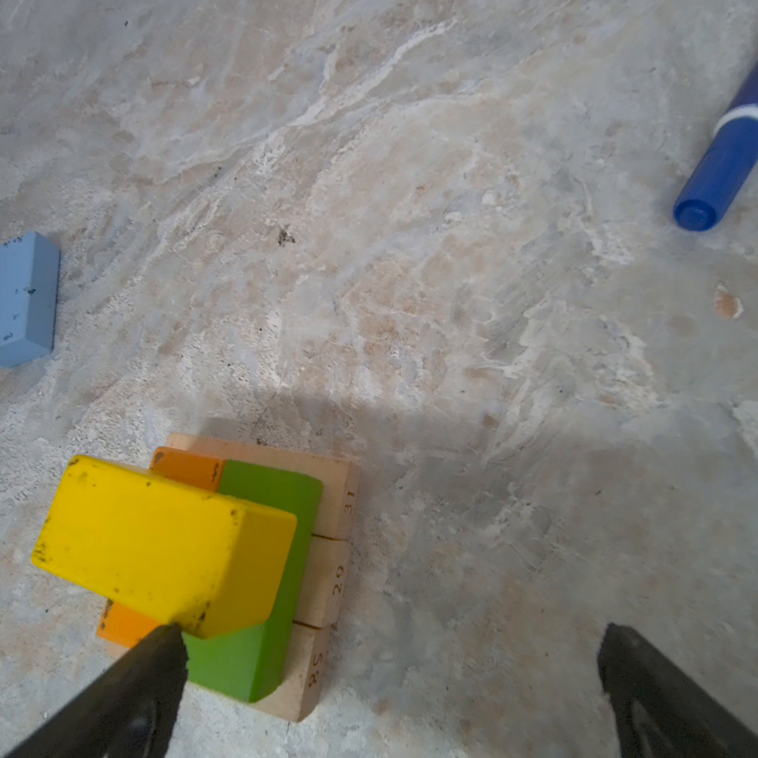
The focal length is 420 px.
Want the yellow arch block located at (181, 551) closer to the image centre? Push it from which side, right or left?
left

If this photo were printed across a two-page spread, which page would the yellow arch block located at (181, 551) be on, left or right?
left

